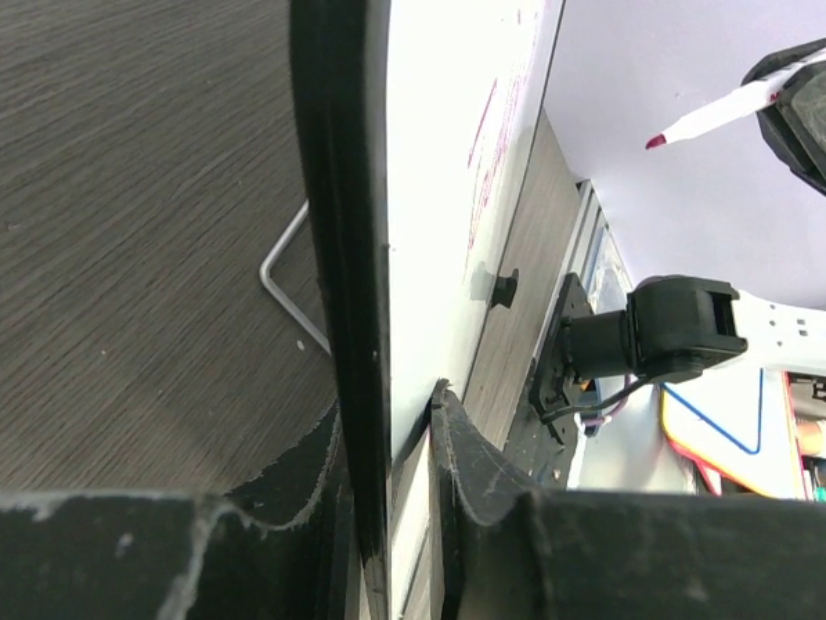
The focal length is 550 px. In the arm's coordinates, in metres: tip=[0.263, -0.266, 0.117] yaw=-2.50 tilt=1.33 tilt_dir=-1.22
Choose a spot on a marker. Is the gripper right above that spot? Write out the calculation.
Marker: at (751, 97)
Going straight down, the gripper lands at: (186, 436)
Offset right in the image ~ 0.088 m
Offset up in the image ~ 0.111 m
Image right, in the arm's axes = (cos(yaw), sin(yaw)) = (cos(-2.50), sin(-2.50)) = (-0.801, -0.598)
Image up, in the arm's axes = (-sin(yaw), cos(yaw)) = (0.598, -0.801)
Move = offset right * image right + offset up * image up = 0.088 * (-0.801, -0.598) + 0.111 * (0.598, -0.801) = (-0.004, -0.142) m
Target = tip + move = (0.263, -0.266) + (-0.004, -0.142) = (0.259, -0.408) m
Length of the move = sqrt((-0.004)**2 + (-0.142)**2) = 0.142 m
Lined up (within 0.02 m)? 0.142 >= 0.02, so no
